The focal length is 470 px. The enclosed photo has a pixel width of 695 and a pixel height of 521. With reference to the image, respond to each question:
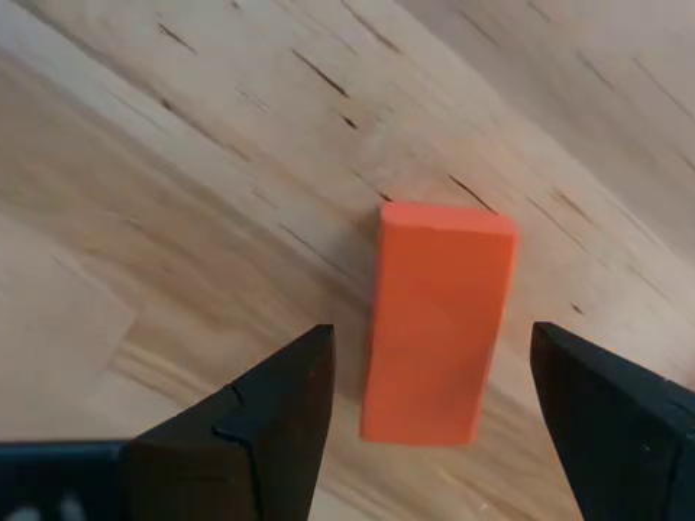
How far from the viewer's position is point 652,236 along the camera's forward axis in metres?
0.11

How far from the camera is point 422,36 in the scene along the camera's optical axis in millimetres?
95

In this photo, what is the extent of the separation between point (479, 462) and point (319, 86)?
11.7 centimetres

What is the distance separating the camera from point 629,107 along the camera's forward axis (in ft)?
0.32

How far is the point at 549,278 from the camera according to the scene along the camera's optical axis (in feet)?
0.37

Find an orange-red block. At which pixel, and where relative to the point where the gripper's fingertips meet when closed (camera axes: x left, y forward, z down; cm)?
(436, 322), offset (0.1, -0.5, -0.5)

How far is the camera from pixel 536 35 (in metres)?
0.09

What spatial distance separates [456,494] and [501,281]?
0.285ft

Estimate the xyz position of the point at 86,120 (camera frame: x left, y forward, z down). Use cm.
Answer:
(5.7, 10.8, -3.1)

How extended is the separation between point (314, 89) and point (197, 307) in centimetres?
6.3

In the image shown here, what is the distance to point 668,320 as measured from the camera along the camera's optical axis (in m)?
0.12

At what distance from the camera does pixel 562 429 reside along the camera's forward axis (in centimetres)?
8.6

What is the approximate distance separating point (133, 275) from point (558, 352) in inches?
3.98

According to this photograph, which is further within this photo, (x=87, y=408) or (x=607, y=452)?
(x=87, y=408)

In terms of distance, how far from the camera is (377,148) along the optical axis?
10.4cm

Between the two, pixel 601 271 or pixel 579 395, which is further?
pixel 601 271

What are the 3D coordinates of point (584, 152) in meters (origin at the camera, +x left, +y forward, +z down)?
(-0.053, 0.101, -0.024)

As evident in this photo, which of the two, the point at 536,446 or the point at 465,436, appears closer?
the point at 465,436
